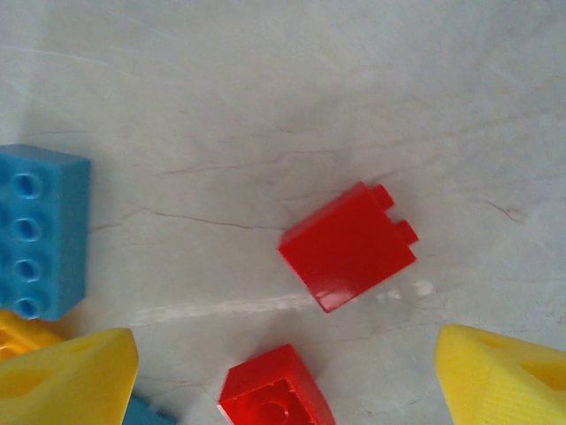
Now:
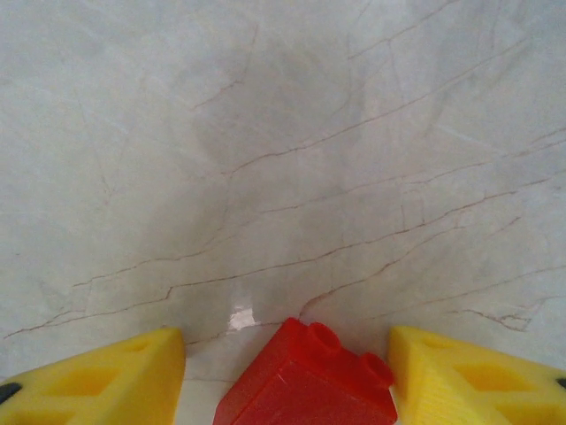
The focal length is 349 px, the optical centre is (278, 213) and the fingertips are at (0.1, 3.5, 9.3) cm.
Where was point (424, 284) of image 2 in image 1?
[459, 176]
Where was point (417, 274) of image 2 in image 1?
[455, 167]
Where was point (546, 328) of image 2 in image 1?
[538, 224]
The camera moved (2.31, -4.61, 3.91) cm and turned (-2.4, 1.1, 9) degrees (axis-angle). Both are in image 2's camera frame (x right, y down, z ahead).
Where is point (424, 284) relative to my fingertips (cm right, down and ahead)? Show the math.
Match in image 1: (459, 176)
Lens distortion: small
With the camera's turn undone = (459, 176) rotated by (2.4, -1.1, -9) degrees = (443, 134)
Disparity in y = 134 - 284 = -150 px
Pixels from centre = 134 - 213 = -79 px
Depth = (focal length × move down - pixels from centre × move ahead) / disparity = (349 × (-4.61) - (-79) × 3.91) / (-150) = (-1608.89 - (-308.89)) / (-150) = -1300 / (-150) = 8.7 cm
Right of the camera = (x - centre x) × depth / focal length = (424 - 278) × 8.7 / 349 = 3.6 cm
Down from the camera = (y - centre y) × depth / focal length = (284 - 213) × 8.7 / 349 = 1.8 cm
From the fingertips = (right, down, depth) - fingertips = (3.6, 1.8, 8.7) - (0.1, 3.5, 9.3) = (3.5, -1.7, -0.6) cm
Would closing now pinch that exact spot? maybe
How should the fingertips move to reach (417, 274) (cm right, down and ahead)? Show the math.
Match in image 1: (455, 167)
Lens distortion: small
With the camera's turn undone = (455, 167) rotated by (2.4, -1.1, -9) degrees = (438, 126)
Disparity in y = 126 - 274 = -148 px
Pixels from centre = 126 - 213 = -87 px
Depth = (focal length × move down - pixels from centre × move ahead) / disparity = (349 × (-4.61) - (-87) × 3.91) / (-148) = (-1608.89 - (-340.17)) / (-148) = -1268.72 / (-148) = 8.6 cm
Right of the camera = (x - centre x) × depth / focal length = (417 - 278) × 8.6 / 349 = 3.4 cm
Down from the camera = (y - centre y) × depth / focal length = (274 - 213) × 8.6 / 349 = 1.5 cm
From the fingertips = (right, down, depth) - fingertips = (3.4, 1.5, 8.6) - (0.1, 3.5, 9.3) = (3.3, -2.0, -0.7) cm
Would closing now pinch that exact spot? no
